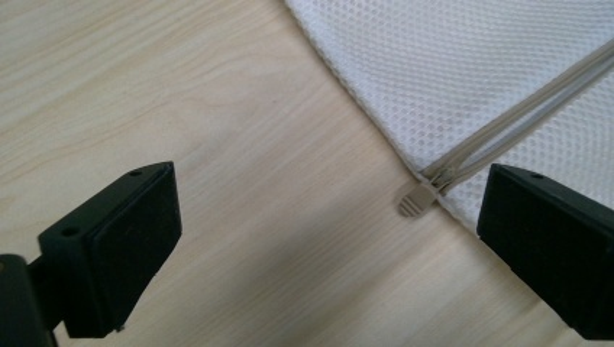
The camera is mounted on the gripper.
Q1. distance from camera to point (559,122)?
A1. 15.7 cm.

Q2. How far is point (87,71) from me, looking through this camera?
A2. 15.4 cm.

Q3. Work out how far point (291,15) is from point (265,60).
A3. 2.9 cm.

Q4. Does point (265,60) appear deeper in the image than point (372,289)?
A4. Yes.

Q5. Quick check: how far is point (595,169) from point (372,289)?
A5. 12.5 cm.

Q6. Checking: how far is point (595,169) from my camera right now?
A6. 15.2 cm.

